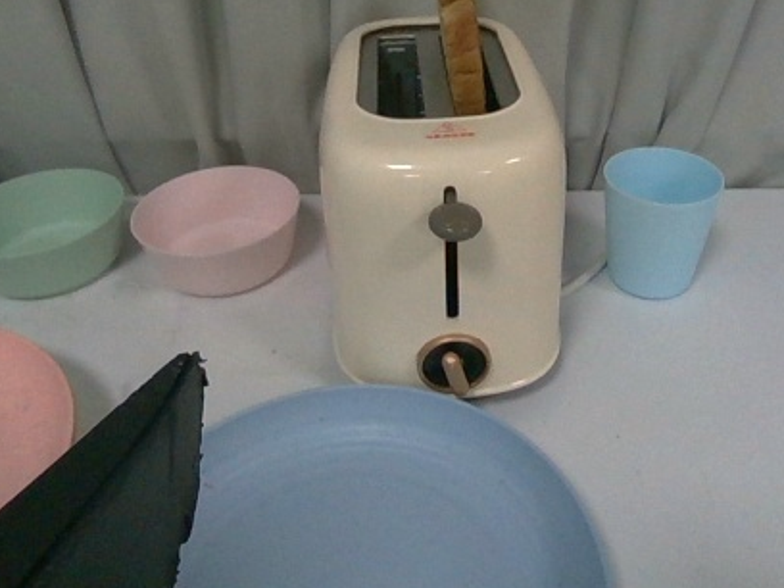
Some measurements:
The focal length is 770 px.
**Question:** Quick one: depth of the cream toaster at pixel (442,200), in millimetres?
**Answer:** Somewhere near 364 millimetres.

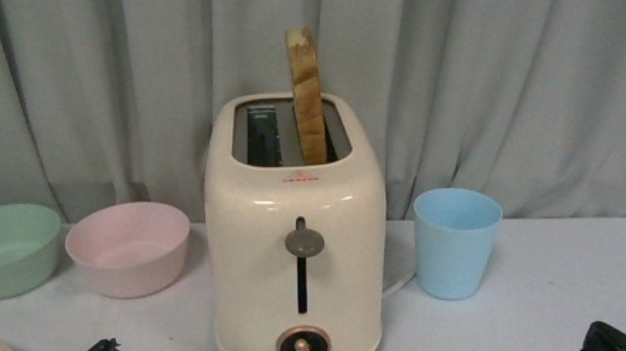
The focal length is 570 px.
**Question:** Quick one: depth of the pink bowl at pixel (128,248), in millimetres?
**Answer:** Somewhere near 592 millimetres.

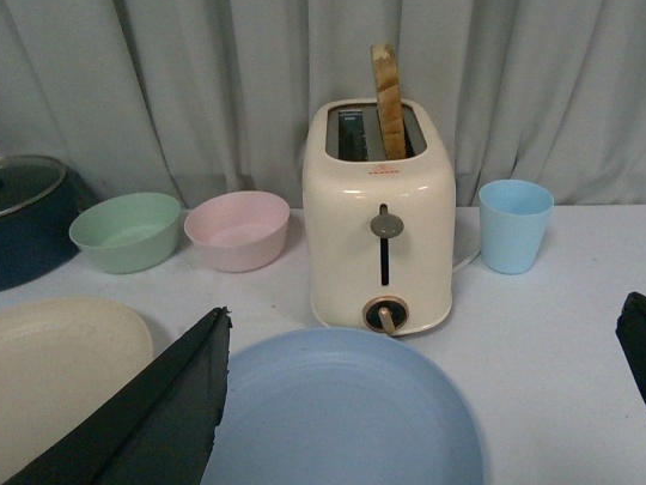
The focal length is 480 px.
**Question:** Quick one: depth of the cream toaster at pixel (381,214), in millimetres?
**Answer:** Somewhere near 356 millimetres.

